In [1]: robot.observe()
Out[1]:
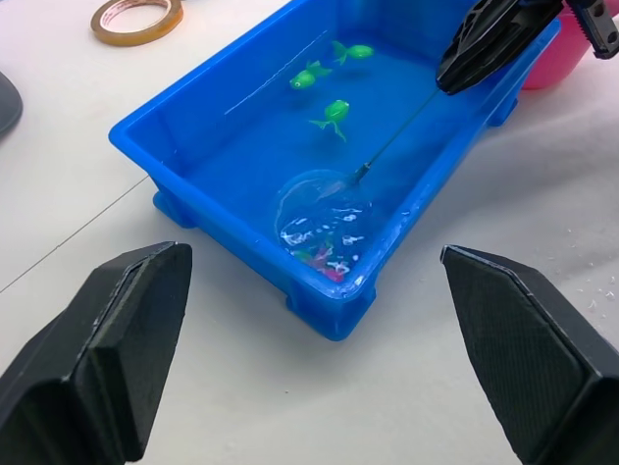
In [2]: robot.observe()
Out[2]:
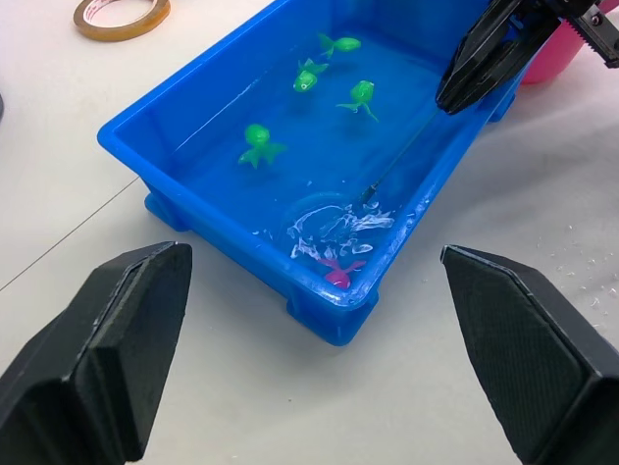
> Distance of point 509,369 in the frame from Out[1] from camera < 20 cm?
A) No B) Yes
B)
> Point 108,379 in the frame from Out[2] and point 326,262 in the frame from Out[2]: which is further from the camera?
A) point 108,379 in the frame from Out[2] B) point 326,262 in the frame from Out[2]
B)
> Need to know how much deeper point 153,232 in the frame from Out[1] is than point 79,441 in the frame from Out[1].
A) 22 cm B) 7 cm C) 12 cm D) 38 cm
A)
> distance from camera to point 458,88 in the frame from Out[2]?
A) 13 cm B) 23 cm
B)
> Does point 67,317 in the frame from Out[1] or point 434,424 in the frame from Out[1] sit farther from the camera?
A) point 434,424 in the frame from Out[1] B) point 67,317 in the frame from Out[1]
A)
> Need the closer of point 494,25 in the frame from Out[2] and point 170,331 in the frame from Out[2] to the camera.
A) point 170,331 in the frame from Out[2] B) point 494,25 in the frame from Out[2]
A)
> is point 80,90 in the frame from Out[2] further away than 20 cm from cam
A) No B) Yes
B)
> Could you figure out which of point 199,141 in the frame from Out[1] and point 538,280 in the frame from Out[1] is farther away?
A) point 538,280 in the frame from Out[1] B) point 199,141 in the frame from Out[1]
B)
